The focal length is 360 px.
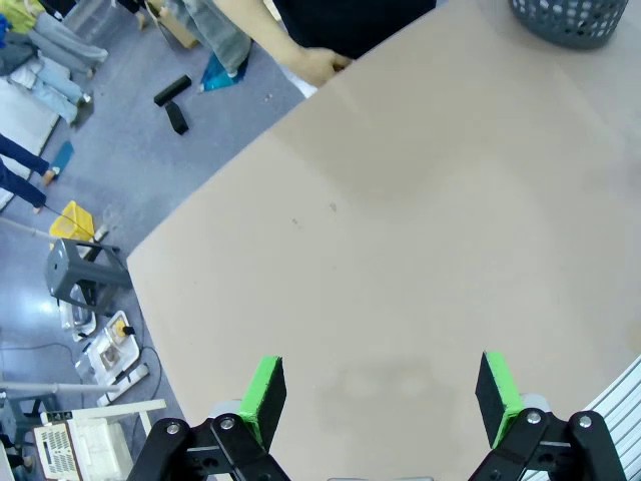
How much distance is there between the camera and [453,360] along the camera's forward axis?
379mm

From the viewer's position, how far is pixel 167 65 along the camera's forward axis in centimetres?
213.5

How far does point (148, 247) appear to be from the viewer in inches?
23.36

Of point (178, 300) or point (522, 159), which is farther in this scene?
point (178, 300)

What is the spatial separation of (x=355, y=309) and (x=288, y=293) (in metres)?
0.09

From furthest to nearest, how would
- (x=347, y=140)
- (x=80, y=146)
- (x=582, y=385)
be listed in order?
(x=80, y=146), (x=347, y=140), (x=582, y=385)

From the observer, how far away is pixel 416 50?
0.49 m

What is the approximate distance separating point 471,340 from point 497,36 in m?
0.45

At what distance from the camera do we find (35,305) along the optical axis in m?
2.06

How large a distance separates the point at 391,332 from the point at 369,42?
0.49m

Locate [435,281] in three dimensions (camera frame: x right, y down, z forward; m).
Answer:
(0.136, 0.042, 0.409)

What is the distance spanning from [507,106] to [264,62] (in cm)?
168.7

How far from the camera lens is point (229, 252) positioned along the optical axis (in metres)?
0.53

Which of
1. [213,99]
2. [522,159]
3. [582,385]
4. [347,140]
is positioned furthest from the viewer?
[213,99]

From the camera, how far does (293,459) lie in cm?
41.5

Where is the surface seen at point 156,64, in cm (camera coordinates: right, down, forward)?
(-116.5, -129.6, 219.6)

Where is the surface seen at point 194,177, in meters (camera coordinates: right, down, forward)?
(-0.630, -0.342, 1.745)

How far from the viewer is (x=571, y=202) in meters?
0.36

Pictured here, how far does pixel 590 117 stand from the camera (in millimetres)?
371

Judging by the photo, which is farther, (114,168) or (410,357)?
(114,168)

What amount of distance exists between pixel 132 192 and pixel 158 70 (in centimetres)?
94.4

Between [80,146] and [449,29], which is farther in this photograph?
[80,146]

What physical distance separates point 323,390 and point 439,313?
0.558 feet
